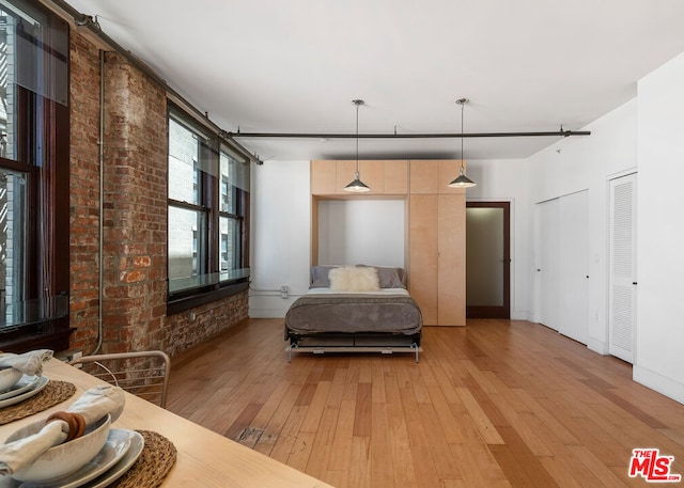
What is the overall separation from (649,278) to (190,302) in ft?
15.0

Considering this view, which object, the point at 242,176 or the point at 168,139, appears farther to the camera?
the point at 242,176

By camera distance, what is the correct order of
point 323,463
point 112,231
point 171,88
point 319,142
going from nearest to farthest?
point 323,463
point 112,231
point 171,88
point 319,142

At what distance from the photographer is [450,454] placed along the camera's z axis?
2205mm

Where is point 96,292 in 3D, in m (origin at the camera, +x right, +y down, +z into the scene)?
(-1.97, 0.39, 2.91)

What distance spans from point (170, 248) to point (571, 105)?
4.68 meters

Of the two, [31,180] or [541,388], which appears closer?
[31,180]

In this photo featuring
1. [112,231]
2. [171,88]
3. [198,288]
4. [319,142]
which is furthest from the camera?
[319,142]

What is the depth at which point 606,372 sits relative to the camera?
367 cm

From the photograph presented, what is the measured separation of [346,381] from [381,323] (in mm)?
858

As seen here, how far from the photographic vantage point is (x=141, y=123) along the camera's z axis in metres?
3.15

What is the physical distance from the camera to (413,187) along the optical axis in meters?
5.81

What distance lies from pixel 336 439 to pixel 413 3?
2.90 meters

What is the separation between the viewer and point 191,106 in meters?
3.90

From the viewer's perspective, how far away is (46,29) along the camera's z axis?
244 cm

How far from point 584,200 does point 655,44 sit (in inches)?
90.0

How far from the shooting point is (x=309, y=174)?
20.9 ft

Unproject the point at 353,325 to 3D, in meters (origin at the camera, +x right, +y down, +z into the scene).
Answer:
(0.13, 0.91, 4.07)

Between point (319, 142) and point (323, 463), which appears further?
point (319, 142)

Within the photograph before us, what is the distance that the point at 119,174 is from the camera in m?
3.00

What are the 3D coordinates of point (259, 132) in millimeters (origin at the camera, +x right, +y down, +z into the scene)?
(-1168, -1568, 5109)

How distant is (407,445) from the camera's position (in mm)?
2297

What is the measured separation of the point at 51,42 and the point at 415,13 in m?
2.48
